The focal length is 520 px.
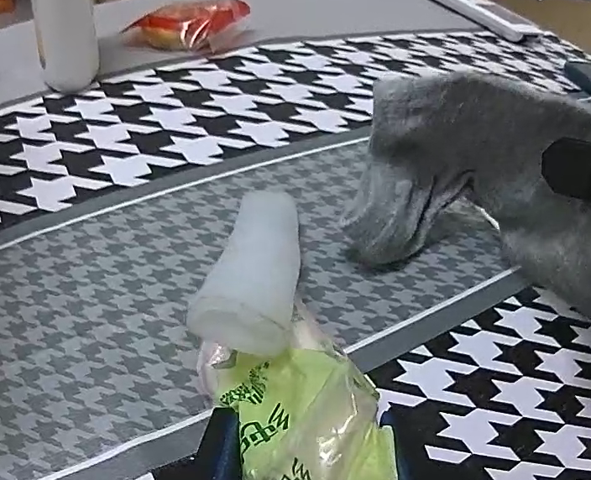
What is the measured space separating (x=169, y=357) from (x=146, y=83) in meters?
0.20

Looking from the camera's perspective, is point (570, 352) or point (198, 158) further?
point (198, 158)

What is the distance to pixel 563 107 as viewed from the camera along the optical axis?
0.16 m

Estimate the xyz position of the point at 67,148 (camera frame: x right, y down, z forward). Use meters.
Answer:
(-0.114, -0.048, 0.240)

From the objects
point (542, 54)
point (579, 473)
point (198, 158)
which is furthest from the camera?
point (542, 54)

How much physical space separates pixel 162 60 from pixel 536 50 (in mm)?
336

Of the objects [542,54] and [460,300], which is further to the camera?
[542,54]

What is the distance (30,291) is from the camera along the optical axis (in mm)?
173

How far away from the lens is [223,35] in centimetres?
32.2

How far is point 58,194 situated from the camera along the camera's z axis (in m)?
0.21

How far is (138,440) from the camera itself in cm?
13.7

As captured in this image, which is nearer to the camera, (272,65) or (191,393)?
(191,393)

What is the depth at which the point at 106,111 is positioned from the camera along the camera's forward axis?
0.880 ft

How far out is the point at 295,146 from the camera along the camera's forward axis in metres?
0.25

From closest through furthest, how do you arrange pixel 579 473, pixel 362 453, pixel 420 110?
1. pixel 362 453
2. pixel 579 473
3. pixel 420 110

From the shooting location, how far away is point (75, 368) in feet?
0.50

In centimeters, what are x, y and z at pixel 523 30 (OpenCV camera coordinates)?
(20.5, -19.6, 41.4)

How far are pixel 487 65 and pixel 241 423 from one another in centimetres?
36.0

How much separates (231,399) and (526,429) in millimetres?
100

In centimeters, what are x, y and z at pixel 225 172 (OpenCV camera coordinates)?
(-3.2, -3.1, 23.3)

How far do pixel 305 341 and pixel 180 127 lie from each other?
17.2cm

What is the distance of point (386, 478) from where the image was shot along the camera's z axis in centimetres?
9.1

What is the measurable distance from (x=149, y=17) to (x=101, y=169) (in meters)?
0.16
